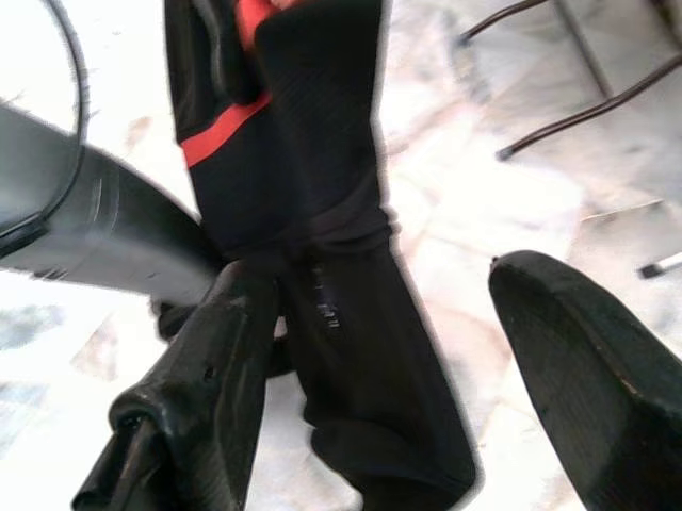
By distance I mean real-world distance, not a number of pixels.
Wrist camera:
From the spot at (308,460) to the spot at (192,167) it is 633 millimeters.
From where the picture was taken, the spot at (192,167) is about 248 millimeters away.
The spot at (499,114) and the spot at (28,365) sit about 1166 millimeters from each other.
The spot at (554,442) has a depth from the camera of 77 millimeters.
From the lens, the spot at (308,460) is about 731 millimeters away.
